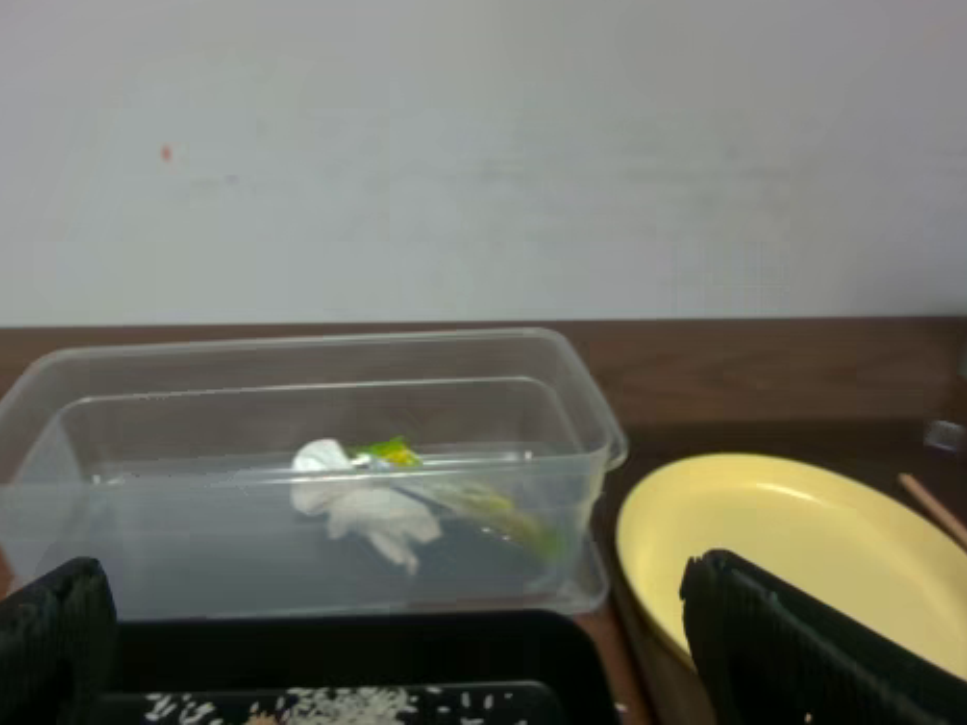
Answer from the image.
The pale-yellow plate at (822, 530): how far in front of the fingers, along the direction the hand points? 24.0cm
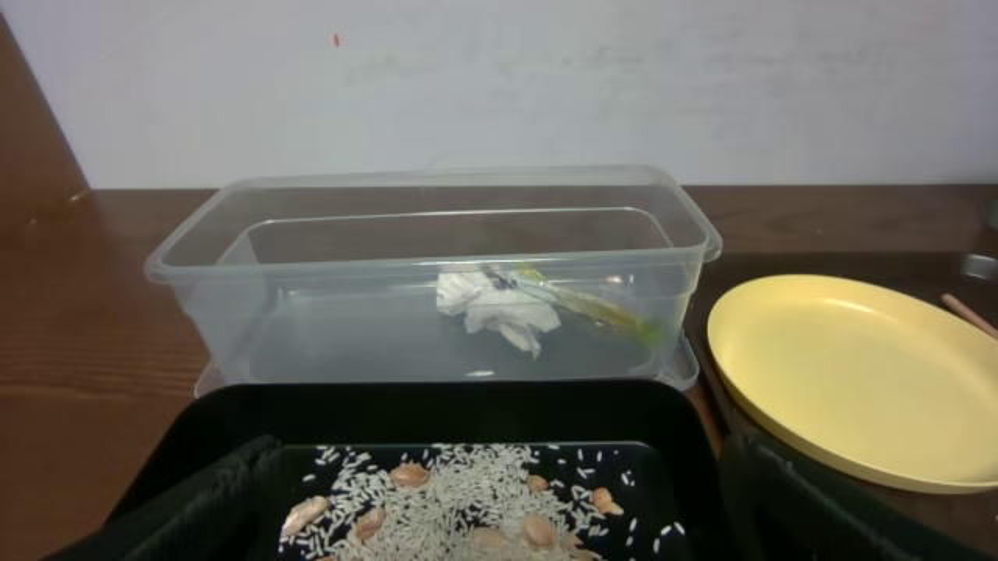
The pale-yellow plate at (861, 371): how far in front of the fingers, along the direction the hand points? 19.8cm
